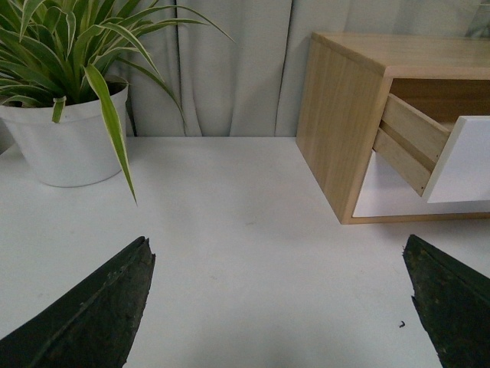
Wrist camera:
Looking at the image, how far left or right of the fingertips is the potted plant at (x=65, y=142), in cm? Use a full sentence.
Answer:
The left/right gap between the gripper fingers and the potted plant at (x=65, y=142) measures 25.4 centimetres left.
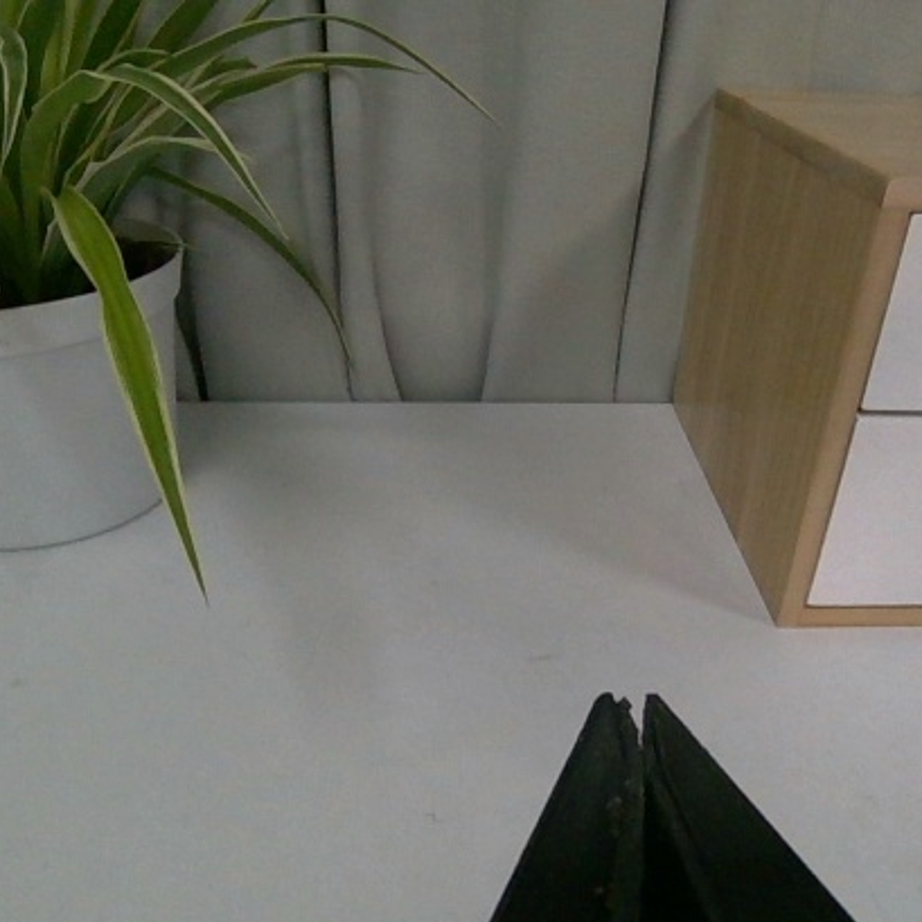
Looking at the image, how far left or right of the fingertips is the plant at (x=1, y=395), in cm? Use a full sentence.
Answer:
The left/right gap between the gripper fingers and the plant at (x=1, y=395) measures 24.9 centimetres left.
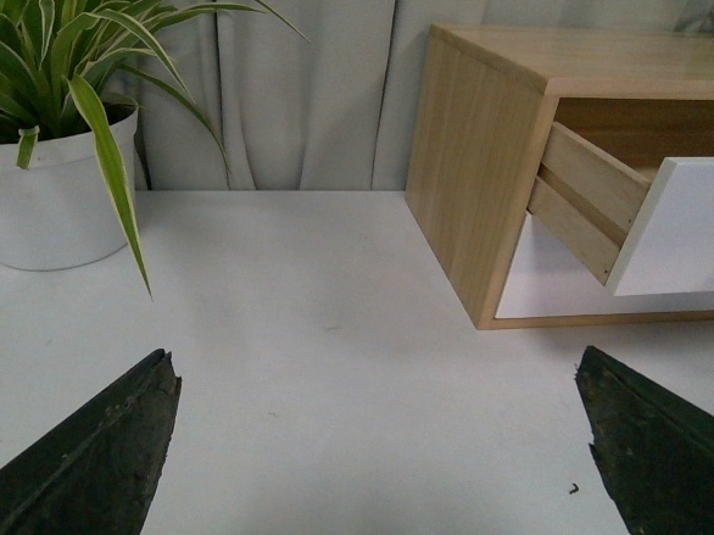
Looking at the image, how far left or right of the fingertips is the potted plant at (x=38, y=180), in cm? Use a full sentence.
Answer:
The left/right gap between the gripper fingers and the potted plant at (x=38, y=180) measures 24.7 centimetres left.
